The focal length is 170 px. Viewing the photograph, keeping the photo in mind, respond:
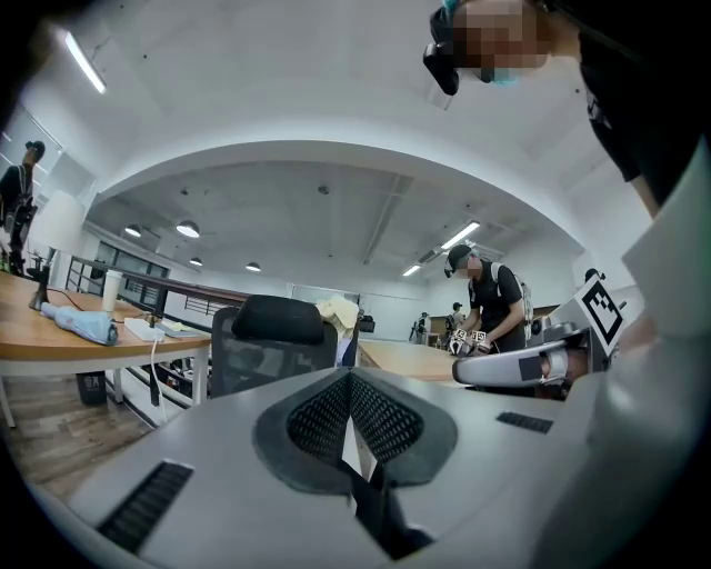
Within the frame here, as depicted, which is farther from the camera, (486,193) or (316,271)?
(316,271)

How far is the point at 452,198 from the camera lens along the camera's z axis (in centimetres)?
284.2

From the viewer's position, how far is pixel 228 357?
0.477 m

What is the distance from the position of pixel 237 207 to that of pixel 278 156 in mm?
3630

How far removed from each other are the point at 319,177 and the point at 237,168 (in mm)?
1693

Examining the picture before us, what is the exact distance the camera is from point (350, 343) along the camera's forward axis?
2.502ft

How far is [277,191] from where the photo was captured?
10.656ft

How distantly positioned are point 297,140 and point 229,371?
1467 millimetres

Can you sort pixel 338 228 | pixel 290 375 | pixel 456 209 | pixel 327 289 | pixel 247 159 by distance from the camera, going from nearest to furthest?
pixel 290 375
pixel 247 159
pixel 456 209
pixel 338 228
pixel 327 289

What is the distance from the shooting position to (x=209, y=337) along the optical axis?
595mm

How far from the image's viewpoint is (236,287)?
5141mm

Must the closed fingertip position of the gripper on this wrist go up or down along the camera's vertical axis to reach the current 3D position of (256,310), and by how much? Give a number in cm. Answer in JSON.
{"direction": "down", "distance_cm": 4.1}

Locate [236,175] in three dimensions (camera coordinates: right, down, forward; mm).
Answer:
(-2423, -2282, 2682)

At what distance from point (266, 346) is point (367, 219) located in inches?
157.35

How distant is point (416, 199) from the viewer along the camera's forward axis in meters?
3.102

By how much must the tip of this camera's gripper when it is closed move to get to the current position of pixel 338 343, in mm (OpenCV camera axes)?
(-77, 216, 631)

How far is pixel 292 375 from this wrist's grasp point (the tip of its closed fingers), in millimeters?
580

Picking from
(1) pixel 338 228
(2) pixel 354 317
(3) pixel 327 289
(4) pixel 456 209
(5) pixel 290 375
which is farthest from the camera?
(3) pixel 327 289

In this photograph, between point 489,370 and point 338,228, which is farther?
point 338,228

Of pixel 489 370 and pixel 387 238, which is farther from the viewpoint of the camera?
pixel 387 238

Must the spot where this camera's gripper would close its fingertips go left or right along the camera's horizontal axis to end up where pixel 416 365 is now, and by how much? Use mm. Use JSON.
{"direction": "right", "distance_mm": 328}

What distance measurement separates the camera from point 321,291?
5498mm

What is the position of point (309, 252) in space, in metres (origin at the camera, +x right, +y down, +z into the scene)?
(-1.550, -1.142, 5.759)

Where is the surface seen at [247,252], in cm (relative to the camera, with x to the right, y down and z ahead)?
(-394.2, -120.3, 558.2)

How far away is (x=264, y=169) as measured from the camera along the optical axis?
265.1 centimetres

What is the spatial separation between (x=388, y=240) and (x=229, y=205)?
449.7 cm

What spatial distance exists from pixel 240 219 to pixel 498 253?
6.947 metres
